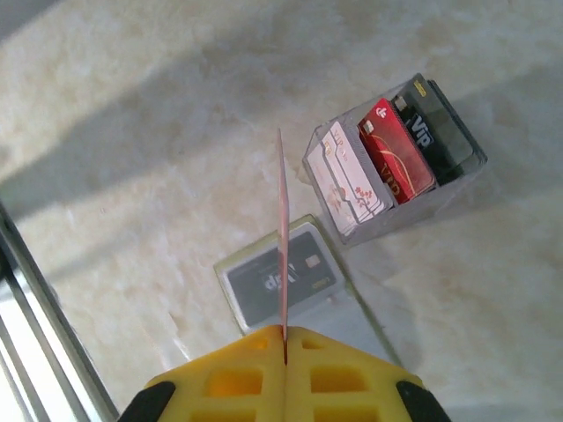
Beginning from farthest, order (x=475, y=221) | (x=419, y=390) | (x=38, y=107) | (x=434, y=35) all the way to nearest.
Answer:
(x=38, y=107) > (x=434, y=35) > (x=475, y=221) > (x=419, y=390)

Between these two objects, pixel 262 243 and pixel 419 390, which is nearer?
pixel 419 390

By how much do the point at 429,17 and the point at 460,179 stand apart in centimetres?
24.6

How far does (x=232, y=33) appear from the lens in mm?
448

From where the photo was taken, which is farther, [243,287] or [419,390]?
[243,287]

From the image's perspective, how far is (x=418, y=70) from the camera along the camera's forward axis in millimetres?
377

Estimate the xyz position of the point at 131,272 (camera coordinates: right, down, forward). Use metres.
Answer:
(-0.150, 0.062, 0.346)

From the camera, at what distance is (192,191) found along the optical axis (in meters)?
0.369

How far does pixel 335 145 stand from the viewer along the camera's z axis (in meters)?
0.314

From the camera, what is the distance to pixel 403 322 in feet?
0.941

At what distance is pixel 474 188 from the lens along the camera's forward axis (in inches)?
12.54

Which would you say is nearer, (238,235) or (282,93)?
(238,235)

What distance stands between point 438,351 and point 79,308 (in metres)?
0.333

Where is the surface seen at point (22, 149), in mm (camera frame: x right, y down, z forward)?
(-328, -78, 435)

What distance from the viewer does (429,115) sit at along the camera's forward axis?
0.921 ft

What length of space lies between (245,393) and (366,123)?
275 mm

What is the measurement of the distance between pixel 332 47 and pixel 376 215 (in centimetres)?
23.6

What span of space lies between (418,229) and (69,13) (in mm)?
587

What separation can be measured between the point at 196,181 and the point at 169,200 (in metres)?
0.035

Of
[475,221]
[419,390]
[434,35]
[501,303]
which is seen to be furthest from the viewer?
[434,35]

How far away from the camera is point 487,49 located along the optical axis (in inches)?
14.64

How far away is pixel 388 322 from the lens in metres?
0.289

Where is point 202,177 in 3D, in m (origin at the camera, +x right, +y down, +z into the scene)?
(-0.085, -0.036, 0.374)
